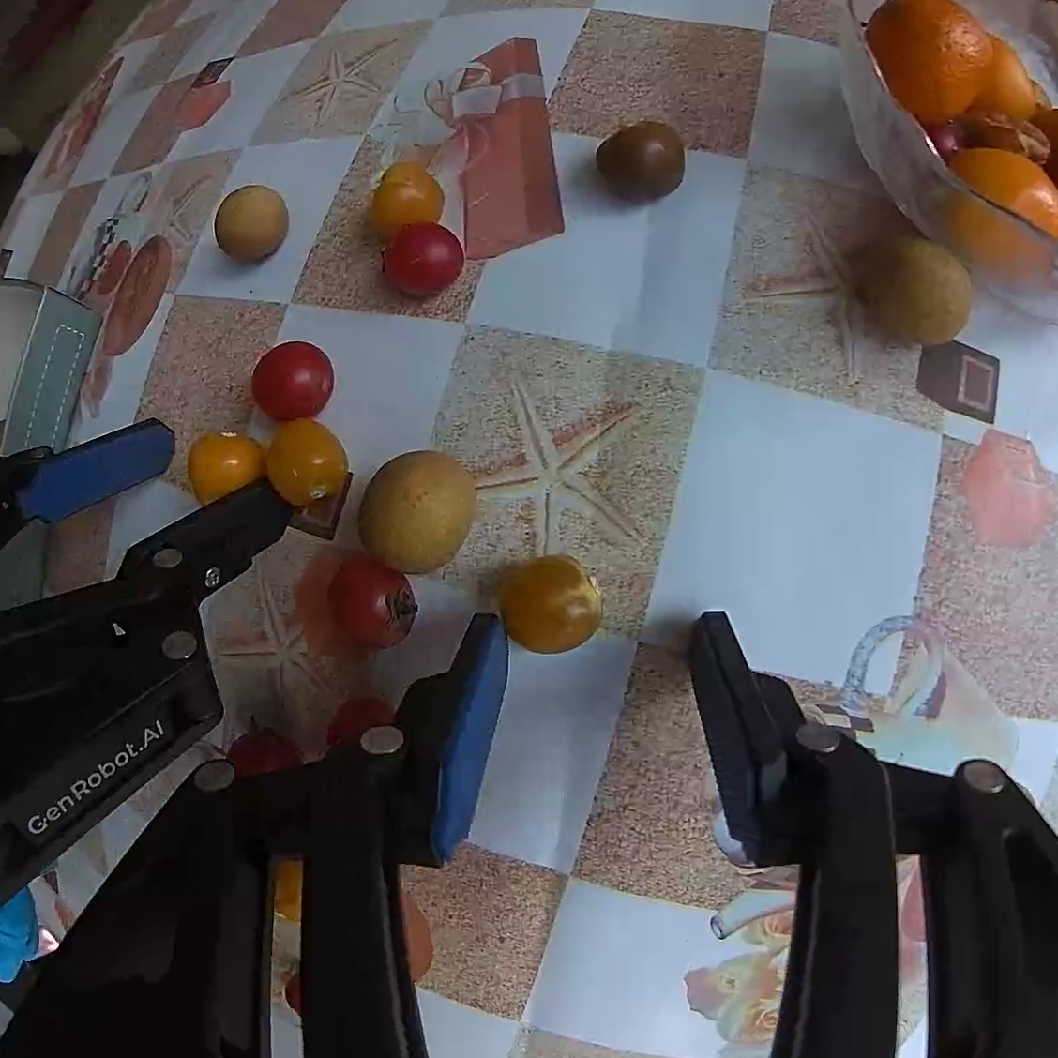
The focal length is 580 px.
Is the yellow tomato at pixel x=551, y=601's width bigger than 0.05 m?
no
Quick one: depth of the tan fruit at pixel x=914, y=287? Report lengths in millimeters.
111 mm
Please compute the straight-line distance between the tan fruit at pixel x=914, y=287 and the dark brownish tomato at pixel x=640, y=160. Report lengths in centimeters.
7 cm
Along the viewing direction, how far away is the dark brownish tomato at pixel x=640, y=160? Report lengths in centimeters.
13 cm
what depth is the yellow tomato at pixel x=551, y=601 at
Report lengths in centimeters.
12 cm
